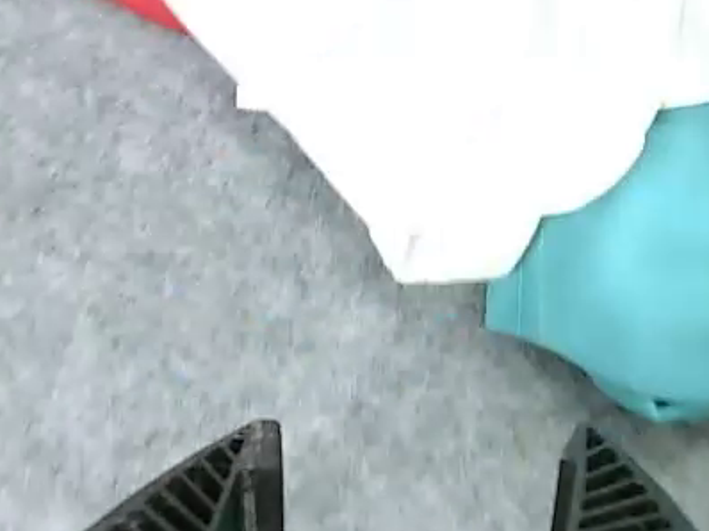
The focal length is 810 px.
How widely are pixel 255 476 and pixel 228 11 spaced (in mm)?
118

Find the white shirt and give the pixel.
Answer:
(472, 47)

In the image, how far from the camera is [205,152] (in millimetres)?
200

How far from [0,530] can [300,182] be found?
0.395 ft

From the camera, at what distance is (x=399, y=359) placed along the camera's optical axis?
20.4 cm

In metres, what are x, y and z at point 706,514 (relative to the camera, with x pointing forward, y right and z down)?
(0.209, 0.089, 0.063)

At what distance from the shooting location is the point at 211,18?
0.623 ft

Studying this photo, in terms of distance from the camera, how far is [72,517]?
207 millimetres

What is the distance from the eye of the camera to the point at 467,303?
204 millimetres

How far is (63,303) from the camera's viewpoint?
0.203 metres

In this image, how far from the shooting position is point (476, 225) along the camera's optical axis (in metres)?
0.179

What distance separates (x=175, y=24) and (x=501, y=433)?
12.9cm

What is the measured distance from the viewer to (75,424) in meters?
0.205

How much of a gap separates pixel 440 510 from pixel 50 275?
0.116 metres

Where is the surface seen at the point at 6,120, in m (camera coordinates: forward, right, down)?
(0.199, -0.086, -0.036)
